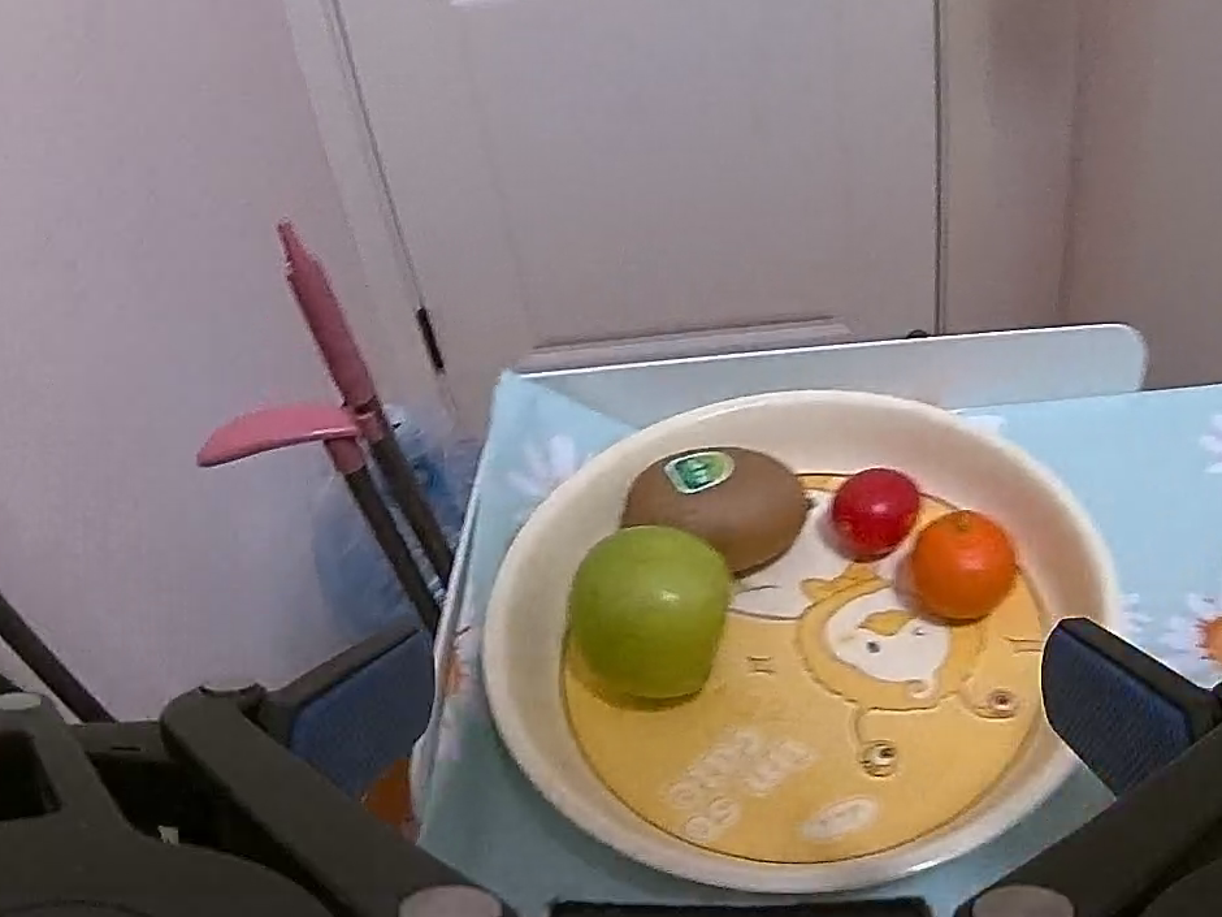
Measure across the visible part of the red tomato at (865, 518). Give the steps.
True size: about 3.3 cm
Opposite edges: (841, 543), (907, 478)
Size in the image = sqrt((907 - 841)^2 + (543 - 478)^2) = 93 px
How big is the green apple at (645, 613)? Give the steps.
True size: about 5.3 cm
Opposite edges: (625, 695), (667, 527)
Size in the image = sqrt((667 - 625)^2 + (695 - 527)^2) = 173 px
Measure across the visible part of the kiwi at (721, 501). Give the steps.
True size: about 5.8 cm
Opposite edges: (645, 468), (798, 534)
Size in the image = sqrt((798 - 645)^2 + (534 - 468)^2) = 167 px
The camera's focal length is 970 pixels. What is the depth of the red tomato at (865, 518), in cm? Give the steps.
Distance = focal length * true size / size in the image = 970 * 3.3 / 93 = 34.4 cm
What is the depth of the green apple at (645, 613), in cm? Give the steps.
Distance = focal length * true size / size in the image = 970 * 5.3 / 173 = 29.7 cm
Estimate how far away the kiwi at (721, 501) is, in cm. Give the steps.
Distance = focal length * true size / size in the image = 970 * 5.8 / 167 = 33.7 cm
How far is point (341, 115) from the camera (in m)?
1.18
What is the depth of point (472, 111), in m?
1.20
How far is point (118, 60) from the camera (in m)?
0.73
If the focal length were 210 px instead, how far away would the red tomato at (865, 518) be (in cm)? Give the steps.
Distance = focal length * true size / size in the image = 210 * 3.3 / 93 = 7.5 cm
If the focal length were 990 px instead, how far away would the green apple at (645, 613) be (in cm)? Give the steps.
Distance = focal length * true size / size in the image = 990 * 5.3 / 173 = 30.3 cm
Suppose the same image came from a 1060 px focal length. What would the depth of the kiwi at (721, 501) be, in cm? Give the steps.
Distance = focal length * true size / size in the image = 1060 * 5.8 / 167 = 36.8 cm
